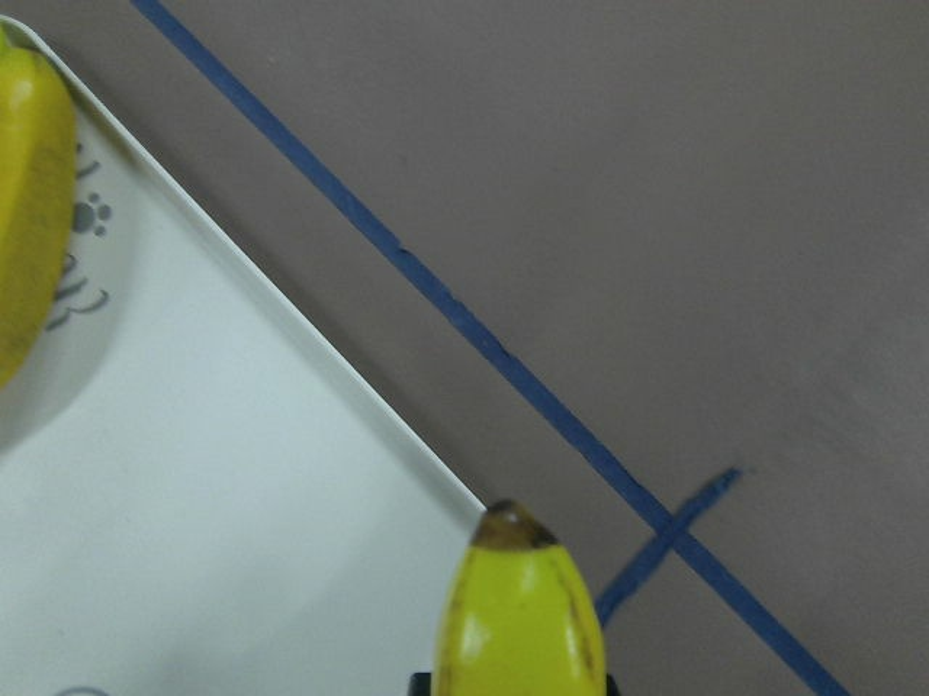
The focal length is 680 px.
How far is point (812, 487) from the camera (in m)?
0.284
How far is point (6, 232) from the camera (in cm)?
26.1
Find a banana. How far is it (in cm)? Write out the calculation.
Pixel: (517, 630)
Endpoints: (447, 598), (590, 598)
Apparent size = 590 - 447 = 143 px
True size ≈ 3.0 cm
Depth = focal length * true size / apparent size = 680 * 3.0 / 143 = 14.3 cm
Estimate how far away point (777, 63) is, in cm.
32.9
